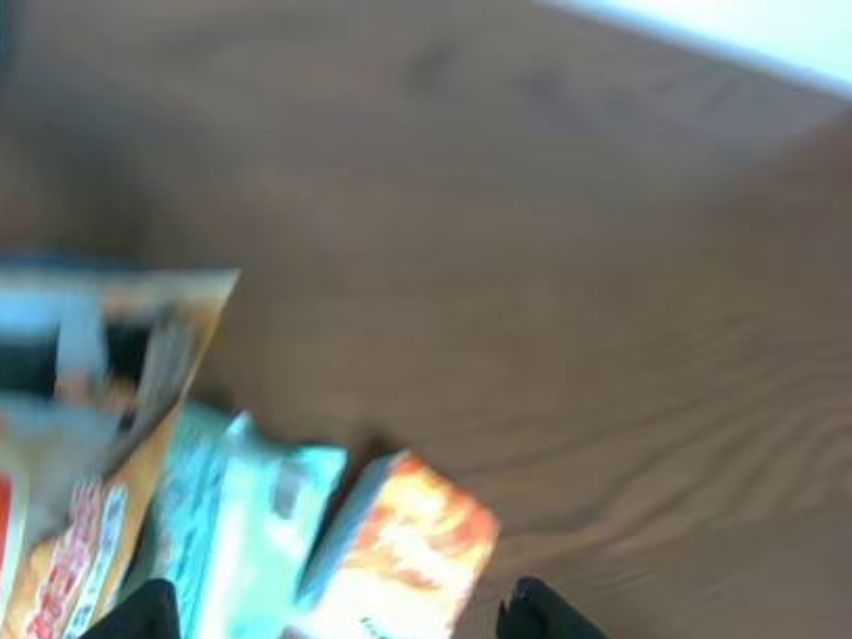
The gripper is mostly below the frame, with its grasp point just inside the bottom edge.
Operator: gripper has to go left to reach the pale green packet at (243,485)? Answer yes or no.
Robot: Yes.
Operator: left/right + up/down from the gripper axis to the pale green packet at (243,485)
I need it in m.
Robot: Left 0.030 meters, then down 0.061 meters.
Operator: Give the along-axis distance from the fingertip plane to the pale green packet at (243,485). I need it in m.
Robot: 0.119 meters.
